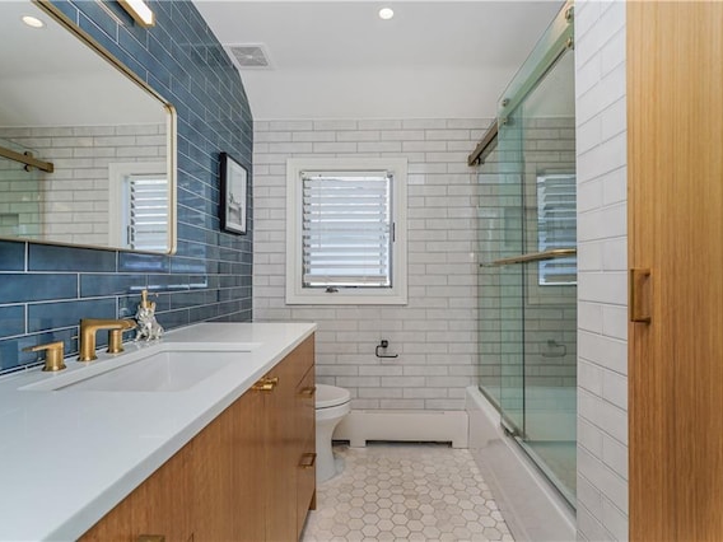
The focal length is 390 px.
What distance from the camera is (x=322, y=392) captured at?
237cm

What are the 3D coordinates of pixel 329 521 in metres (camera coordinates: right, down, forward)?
(-0.16, 1.20, 1.89)

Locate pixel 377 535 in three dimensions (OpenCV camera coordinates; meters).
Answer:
(0.07, 1.20, 1.79)

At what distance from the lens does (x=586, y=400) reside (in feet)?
3.86

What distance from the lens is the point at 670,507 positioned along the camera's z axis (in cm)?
79

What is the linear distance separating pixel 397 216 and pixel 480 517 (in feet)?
6.05

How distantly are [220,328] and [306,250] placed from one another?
3.88 ft

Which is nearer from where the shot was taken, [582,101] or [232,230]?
[582,101]

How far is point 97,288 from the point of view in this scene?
125 centimetres

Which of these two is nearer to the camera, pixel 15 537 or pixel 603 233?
pixel 15 537

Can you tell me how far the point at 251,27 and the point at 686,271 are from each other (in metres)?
2.33

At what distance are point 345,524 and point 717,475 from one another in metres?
1.61

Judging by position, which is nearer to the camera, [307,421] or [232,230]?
[307,421]

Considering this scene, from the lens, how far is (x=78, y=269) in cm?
117

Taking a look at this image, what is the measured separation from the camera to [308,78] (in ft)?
8.66

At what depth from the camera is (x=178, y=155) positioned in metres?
1.74

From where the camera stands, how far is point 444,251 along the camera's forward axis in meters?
2.80

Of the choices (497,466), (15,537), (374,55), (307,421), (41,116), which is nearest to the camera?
(15,537)

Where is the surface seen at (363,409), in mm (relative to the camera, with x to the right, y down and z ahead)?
(13, 968, 2766)

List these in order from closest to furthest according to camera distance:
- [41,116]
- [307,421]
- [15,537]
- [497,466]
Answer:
[15,537], [41,116], [307,421], [497,466]

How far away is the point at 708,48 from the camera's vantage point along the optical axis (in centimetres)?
70

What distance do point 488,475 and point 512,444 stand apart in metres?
0.45

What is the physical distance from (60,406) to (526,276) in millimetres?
1855
